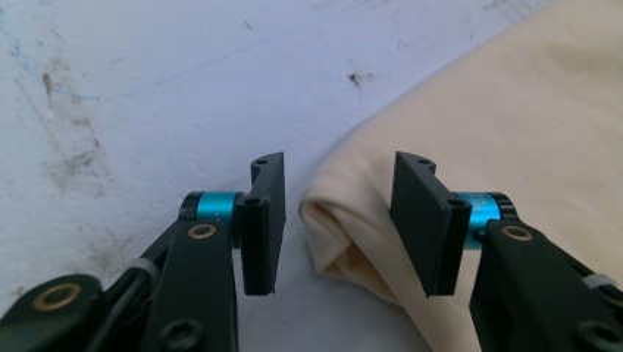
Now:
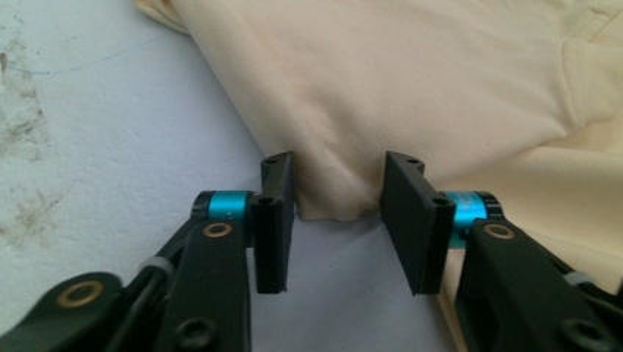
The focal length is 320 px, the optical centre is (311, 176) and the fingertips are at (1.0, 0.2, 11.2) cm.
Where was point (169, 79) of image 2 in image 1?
[226, 111]
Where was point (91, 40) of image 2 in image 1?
[139, 62]
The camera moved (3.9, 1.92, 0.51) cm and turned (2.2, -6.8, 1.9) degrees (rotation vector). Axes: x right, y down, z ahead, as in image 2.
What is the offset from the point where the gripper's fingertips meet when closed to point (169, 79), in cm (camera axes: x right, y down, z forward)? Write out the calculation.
In image 1: (226, 111)
Lens distortion: small
With the camera's turn undone = (226, 111) rotated by (-2.2, 6.8, -1.9) degrees = (264, 127)
Shift in x = 264 - 169 = 95 px
Pixels from centre = 264 - 311 = -47 px
Depth = (focal length * move right - pixels from centre * move ahead) / shift = (320 * 3.9 - (-47) * 0.51) / 95 = (1248 - (-23.97)) / 95 = 1271.97 / 95 = 13.4 cm
Right of the camera = (x - centre x) * depth / focal length = (169 - 311) * 13.4 / 320 = -5.9 cm
Down from the camera = (y - centre y) * depth / focal length = (79 - 176) * 13.4 / 320 = -4.1 cm
Offset = (right, down, depth) - fingertips = (-5.9, -4.1, 13.4) - (1.0, 0.2, 11.2) = (-6.9, -4.3, 2.2) cm
Between the fingers? no
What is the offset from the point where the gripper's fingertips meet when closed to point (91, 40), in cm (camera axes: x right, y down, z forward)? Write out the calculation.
In image 1: (139, 62)
Lens distortion: small
With the camera's turn undone = (139, 62) rotated by (-2.2, 6.8, -1.9) degrees = (184, 86)
Shift in x = 184 - 91 = 93 px
Pixels from centre = 184 - 311 = -127 px
Depth = (focal length * move right - pixels from centre * move ahead) / shift = (320 * 3.9 - (-127) * 0.51) / 93 = (1248 - (-64.77)) / 93 = 1312.77 / 93 = 14.1 cm
Right of the camera ~ -9.8 cm
Down from the camera ~ -6.1 cm
Offset = (right, down, depth) - fingertips = (-9.8, -6.1, 14.1) - (1.0, 0.2, 11.2) = (-10.8, -6.3, 2.9) cm
Between the fingers? no
